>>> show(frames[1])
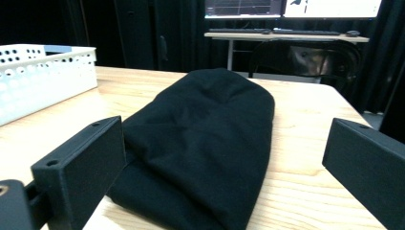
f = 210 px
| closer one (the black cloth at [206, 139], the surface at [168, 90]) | The black cloth at [206, 139]. |
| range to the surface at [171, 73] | 0.58 m. |
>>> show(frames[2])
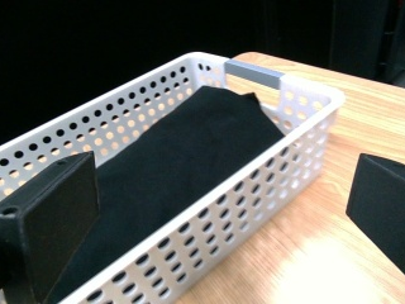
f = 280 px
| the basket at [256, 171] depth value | 0.19 m. |
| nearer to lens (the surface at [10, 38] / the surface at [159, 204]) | The surface at [159, 204]. |
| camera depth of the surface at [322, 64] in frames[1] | 0.84 m. |
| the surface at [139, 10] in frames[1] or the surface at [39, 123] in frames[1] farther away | The surface at [139, 10] in frames[1]. |
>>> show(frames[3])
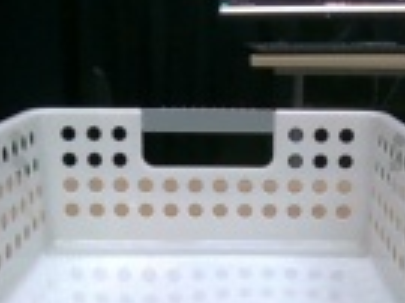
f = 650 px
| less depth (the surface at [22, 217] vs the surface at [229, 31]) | The surface at [22, 217]. |
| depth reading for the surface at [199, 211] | 0.39 m. |
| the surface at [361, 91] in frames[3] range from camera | 2.04 m. |
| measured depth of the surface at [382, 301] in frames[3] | 0.32 m. |
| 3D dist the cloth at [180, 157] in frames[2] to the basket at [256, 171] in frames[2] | 0.09 m. |
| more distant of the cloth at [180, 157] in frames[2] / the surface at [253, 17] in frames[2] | The surface at [253, 17] in frames[2]. |
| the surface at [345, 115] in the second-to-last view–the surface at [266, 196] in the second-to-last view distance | 0.18 m. |
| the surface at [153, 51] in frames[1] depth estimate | 1.65 m. |
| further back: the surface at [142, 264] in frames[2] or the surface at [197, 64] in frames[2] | The surface at [197, 64] in frames[2]. |
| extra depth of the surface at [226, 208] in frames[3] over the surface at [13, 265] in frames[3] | 0.05 m. |
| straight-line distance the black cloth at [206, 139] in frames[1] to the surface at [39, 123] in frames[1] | 0.26 m. |
